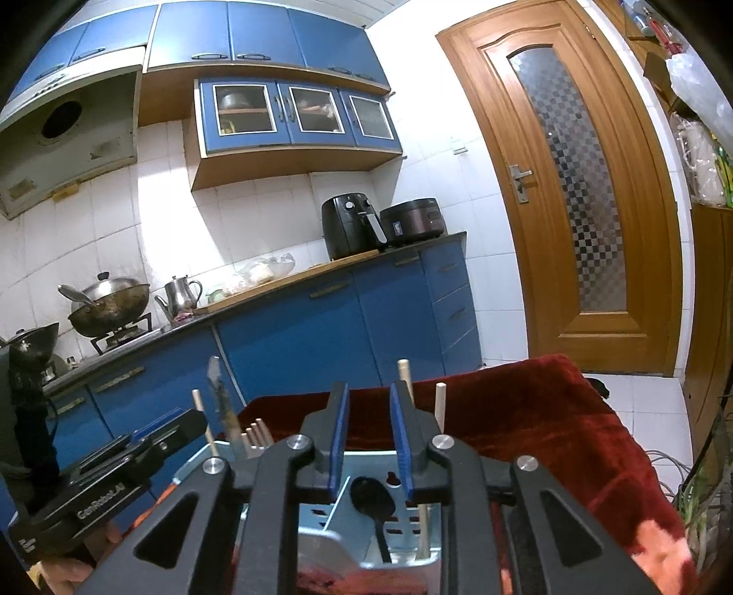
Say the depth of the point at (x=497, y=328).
The point at (x=497, y=328) sits about 56.1 inches away.
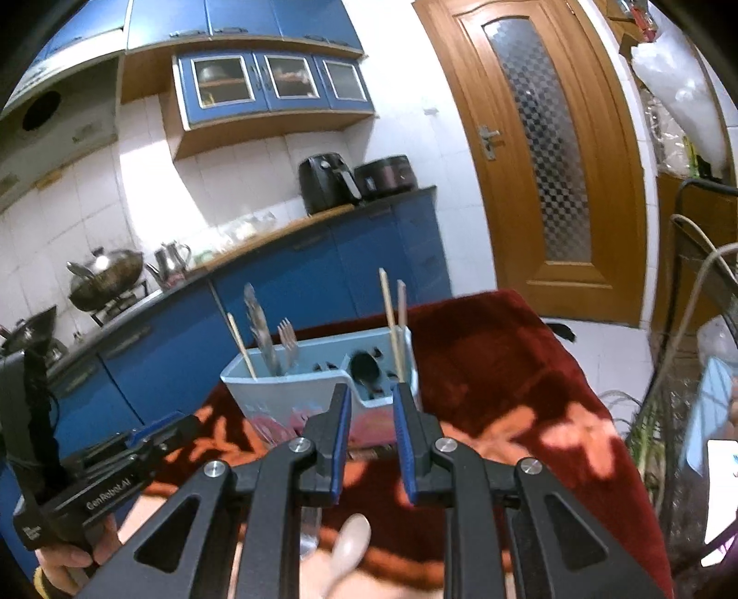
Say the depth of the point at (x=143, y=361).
The point at (x=143, y=361) sits about 21.6 inches away.
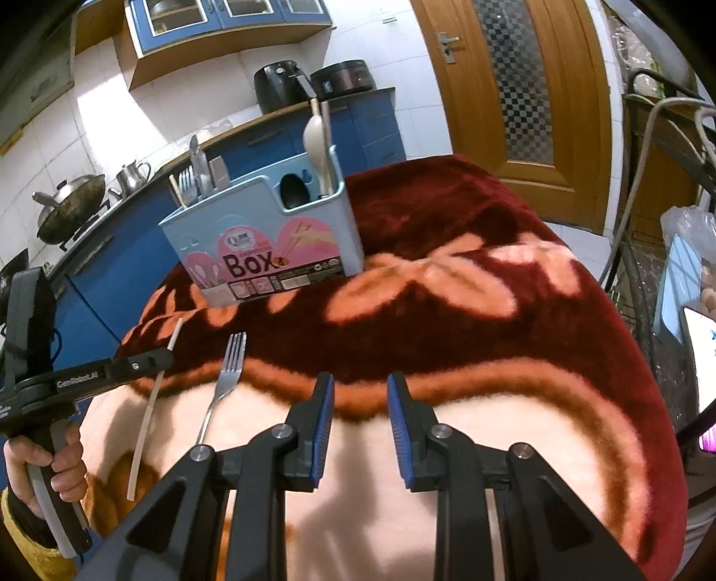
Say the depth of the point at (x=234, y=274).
The point at (x=234, y=274) sits about 9.7 inches away.
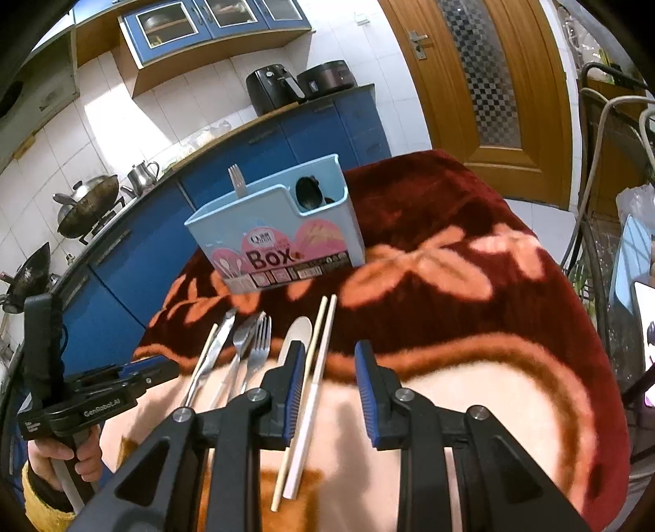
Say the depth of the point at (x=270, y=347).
The point at (x=270, y=347) sits about 8.9 inches away.
